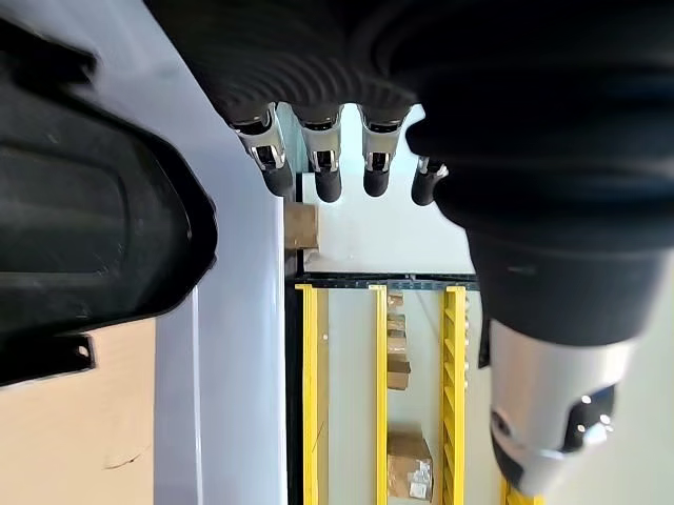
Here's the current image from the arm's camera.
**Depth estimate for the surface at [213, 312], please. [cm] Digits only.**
21.8

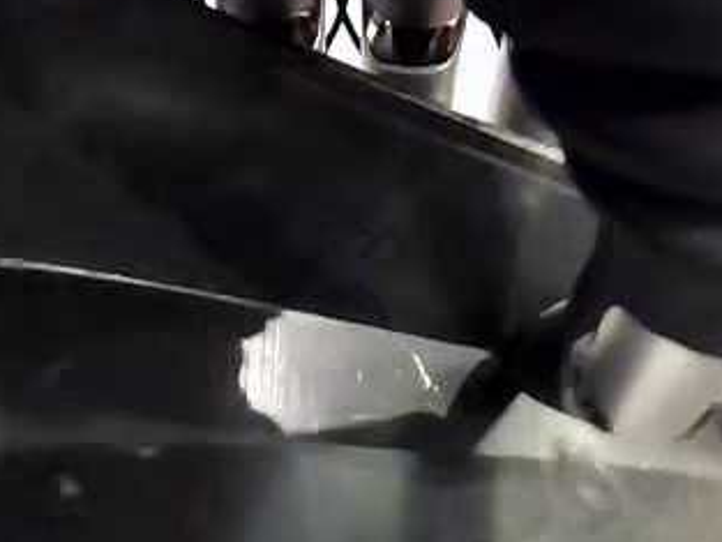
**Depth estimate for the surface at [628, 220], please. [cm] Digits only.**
8.0

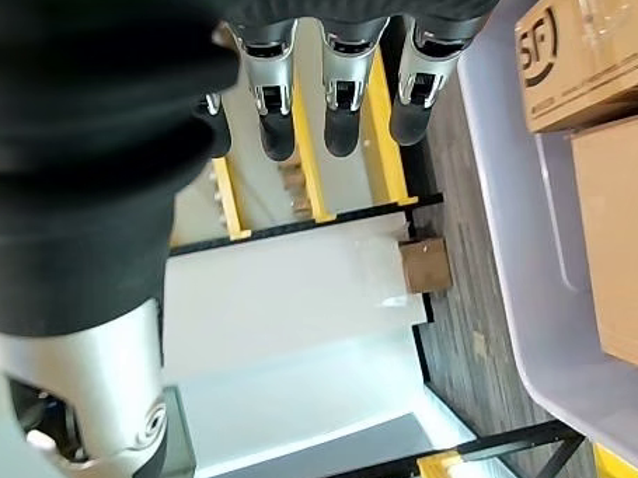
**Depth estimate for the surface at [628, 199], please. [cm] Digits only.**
39.3

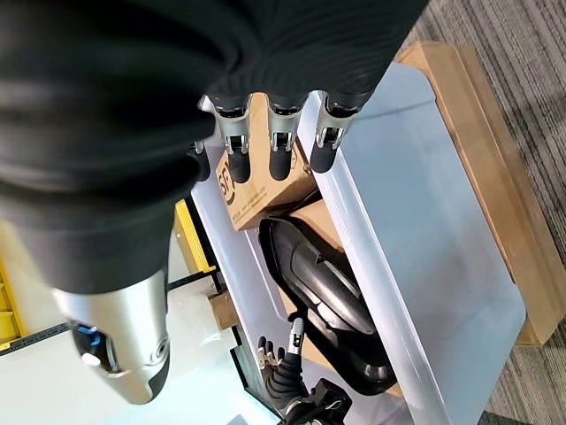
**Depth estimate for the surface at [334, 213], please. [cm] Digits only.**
23.2

